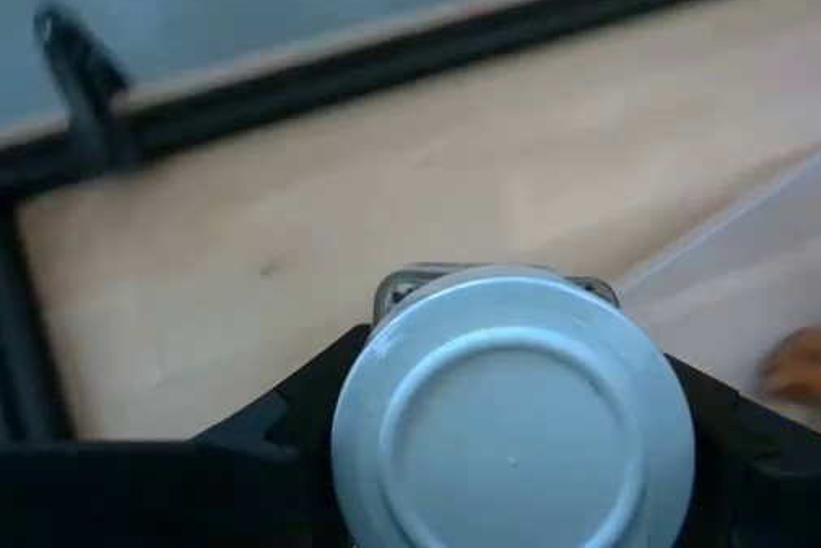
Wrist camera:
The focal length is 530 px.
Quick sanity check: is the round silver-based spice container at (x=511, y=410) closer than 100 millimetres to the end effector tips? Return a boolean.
True
